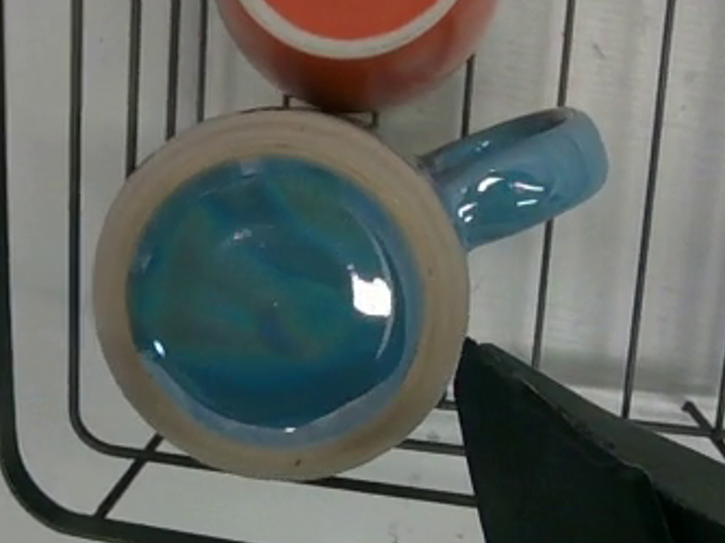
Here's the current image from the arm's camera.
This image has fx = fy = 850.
With the origin at the blue cup and x increasing to the left in the image, is the blue handle's x coordinate negative or positive? -> negative
Scanning the gripper left-to-right across the camera view, does it line up with the blue handle before or after crossing where it is now? -> after
